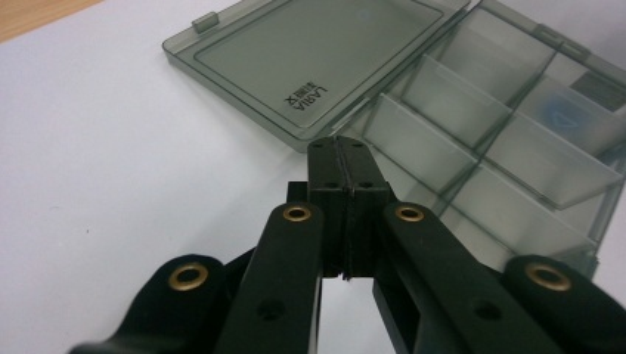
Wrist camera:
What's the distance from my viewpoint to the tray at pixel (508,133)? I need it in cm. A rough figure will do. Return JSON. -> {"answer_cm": 19}
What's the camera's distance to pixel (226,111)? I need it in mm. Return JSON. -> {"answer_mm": 209}
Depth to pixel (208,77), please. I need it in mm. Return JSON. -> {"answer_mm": 216}
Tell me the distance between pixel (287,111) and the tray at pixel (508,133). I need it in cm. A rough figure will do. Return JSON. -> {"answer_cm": 14}
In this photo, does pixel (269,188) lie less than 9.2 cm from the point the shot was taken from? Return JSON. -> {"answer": false}
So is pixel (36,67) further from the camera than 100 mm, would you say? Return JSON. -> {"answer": true}
